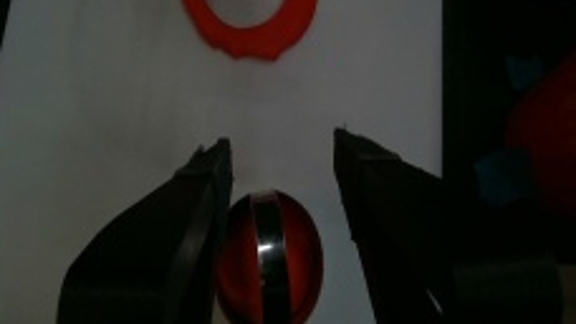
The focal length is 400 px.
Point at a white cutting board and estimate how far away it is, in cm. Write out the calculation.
Pixel: (104, 82)
Endpoints: (3, 55), (441, 114)
Size in the image = √((441 - 3)² + (114 - 55)²) = 442 px
Actual size ≈ 27.3 cm
Distance = focal length × actual size / size in the image = 400 × 27.3 / 442 = 24.7 cm
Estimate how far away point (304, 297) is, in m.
0.185
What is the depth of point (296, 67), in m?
0.250
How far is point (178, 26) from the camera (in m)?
0.249
